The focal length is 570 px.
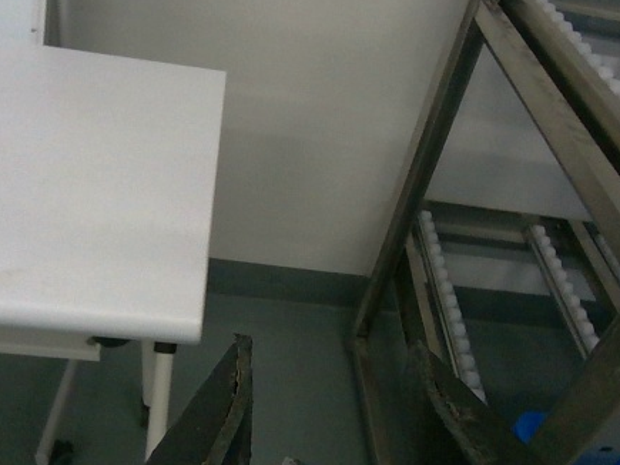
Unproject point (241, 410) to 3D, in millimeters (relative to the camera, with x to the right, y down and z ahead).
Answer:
(-10, 25, 81)

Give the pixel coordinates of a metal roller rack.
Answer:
[550, 163]

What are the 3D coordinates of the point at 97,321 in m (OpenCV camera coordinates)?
(-0.151, 0.064, 0.402)

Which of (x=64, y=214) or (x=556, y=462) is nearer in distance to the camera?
(x=64, y=214)

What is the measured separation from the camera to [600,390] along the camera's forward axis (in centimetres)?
55.0

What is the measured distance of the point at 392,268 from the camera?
1.231 metres

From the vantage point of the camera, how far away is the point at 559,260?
130.3cm

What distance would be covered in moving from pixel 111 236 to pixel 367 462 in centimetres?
88.5

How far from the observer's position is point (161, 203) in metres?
0.517

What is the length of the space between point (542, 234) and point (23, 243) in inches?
45.96

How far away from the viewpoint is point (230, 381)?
0.086 meters

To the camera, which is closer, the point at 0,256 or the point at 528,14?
the point at 0,256

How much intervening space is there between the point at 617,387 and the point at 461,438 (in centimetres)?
53.1

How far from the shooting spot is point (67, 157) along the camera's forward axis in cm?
54.1

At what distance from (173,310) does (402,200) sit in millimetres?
770

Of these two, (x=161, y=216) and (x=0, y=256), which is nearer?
(x=0, y=256)

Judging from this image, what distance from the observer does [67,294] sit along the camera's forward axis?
0.408 metres

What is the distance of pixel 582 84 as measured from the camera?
0.715m
